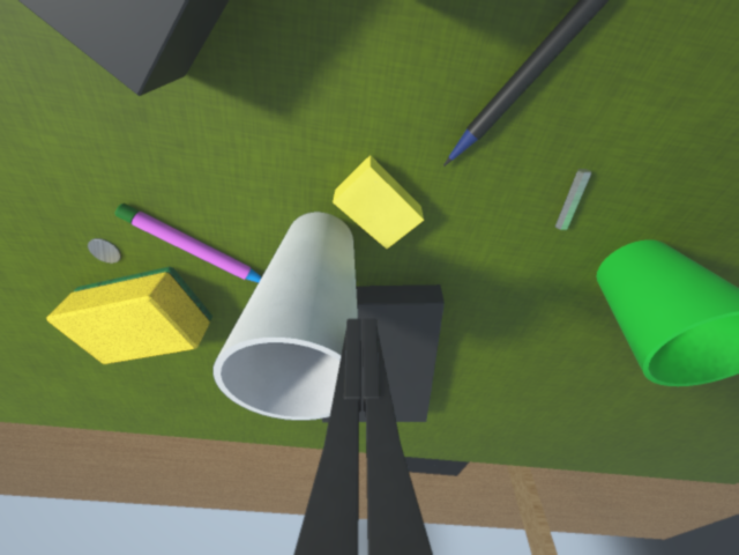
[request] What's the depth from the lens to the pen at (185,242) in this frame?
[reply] About 230 mm.
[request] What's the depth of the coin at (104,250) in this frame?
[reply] About 244 mm.
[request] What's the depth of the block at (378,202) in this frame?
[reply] About 199 mm.
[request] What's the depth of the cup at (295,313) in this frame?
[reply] About 141 mm.
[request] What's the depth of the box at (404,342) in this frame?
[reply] About 276 mm.
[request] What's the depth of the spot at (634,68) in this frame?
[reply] About 168 mm.
